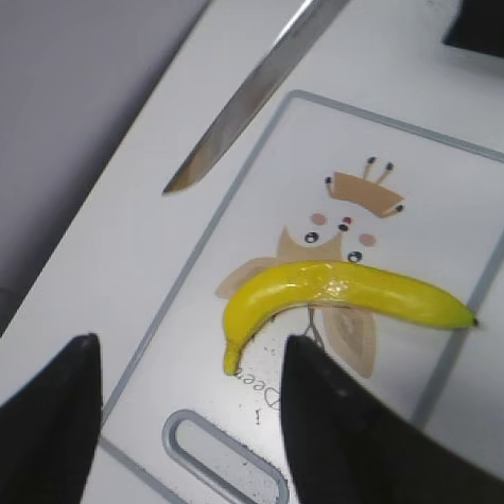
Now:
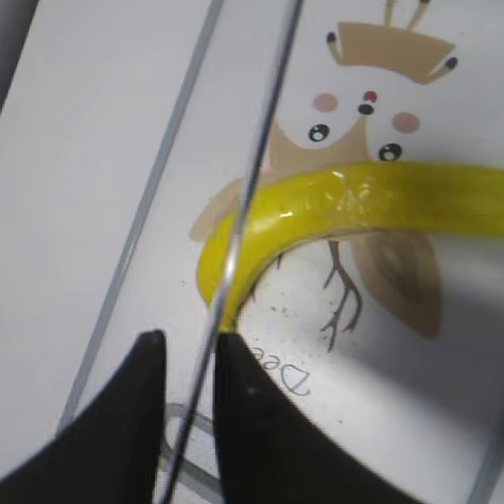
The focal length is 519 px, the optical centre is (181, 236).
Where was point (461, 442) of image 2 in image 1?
hidden
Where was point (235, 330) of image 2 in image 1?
[238, 360]
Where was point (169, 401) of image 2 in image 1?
[183, 408]
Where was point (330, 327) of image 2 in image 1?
hidden
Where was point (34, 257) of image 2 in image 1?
[98, 292]
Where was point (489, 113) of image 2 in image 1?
[419, 242]
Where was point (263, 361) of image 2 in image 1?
[253, 384]
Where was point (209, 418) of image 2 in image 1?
[211, 424]
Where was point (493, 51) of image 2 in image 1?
[425, 205]
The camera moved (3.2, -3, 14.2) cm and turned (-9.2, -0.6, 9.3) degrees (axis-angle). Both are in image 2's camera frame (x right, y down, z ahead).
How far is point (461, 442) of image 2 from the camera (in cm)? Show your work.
Match in image 1: hidden, so can't triangulate
Estimated depth ≈ 25.5 cm
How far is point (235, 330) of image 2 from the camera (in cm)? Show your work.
Match in image 1: (238, 360)
Lens distortion: small
Corrected for the turn = (238, 360) rotated by (9.2, 0.6, -9.3) degrees = (254, 264)
Parallax in y = 264 - 330 = -66 px
Pixels from centre = 264 - 236 = 28 px
Depth = (focal length * move down - pixels from centre * move ahead) / parallax = (519 * (-3) - 28 * 14.2) / (-66) = (-1557 - 397.6) / (-66) = -1954.6 / (-66) = 29.6 cm
